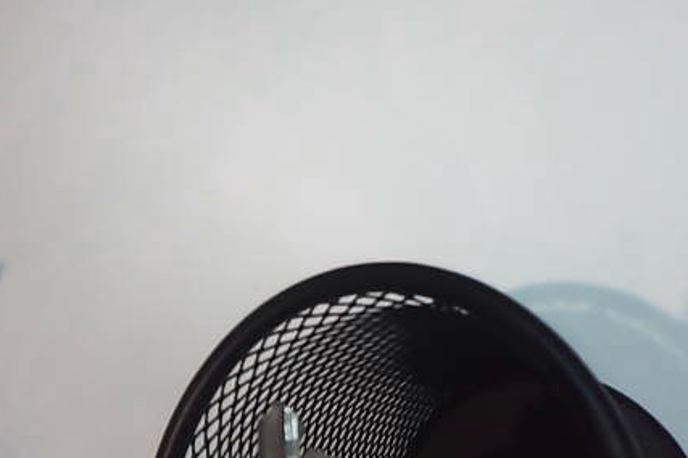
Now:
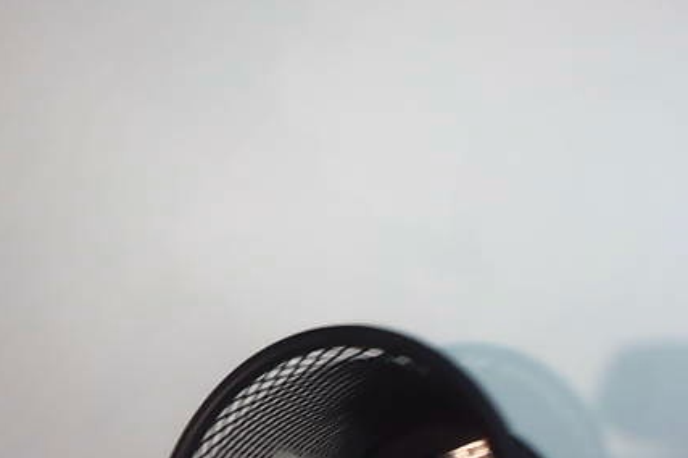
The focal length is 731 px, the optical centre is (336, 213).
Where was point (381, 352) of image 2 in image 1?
[429, 300]
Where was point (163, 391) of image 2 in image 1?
[208, 337]
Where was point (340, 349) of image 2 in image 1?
[378, 295]
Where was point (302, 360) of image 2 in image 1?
[330, 307]
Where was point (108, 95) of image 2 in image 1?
[145, 16]
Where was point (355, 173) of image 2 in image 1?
[414, 82]
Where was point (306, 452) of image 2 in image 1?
[355, 413]
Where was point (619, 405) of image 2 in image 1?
out of view
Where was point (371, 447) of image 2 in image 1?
[438, 403]
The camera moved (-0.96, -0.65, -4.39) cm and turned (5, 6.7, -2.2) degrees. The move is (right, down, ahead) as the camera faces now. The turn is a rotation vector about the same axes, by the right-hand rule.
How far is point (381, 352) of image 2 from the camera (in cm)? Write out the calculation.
In image 1: (429, 300)
Lens distortion: small
Without the rotation = (429, 300) rotated by (-5, -6.7, 2.2) degrees = (339, 367)
Shift in x = 339 − 381 = -42 px
Pixels from centre = 339 − 336 = 3 px
Depth = (focal length × move right − pixels from centre × move ahead) ÷ shift = (731 × (-0.96) − 3 × (-4.39)) ÷ (-42) = (-701.76 − (-13.17)) ÷ (-42) = -688.59 ÷ (-42) = 16.4 cm
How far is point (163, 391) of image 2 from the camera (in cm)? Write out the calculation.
In image 1: (208, 337)
Lens distortion: small
Without the rotation = (208, 337) rotated by (-5, -6.7, 2.2) degrees = (108, 401)
Shift in x = 108 − 163 = -55 px
Pixels from centre = 108 − 336 = -228 px
Depth = (focal length × move right − pixels from centre × move ahead) ÷ shift = (731 × (-0.96) − (-228) × (-4.39)) ÷ (-55) = (-701.76 − 1000.92) ÷ (-55) = -1702.68 ÷ (-55) = 31.0 cm
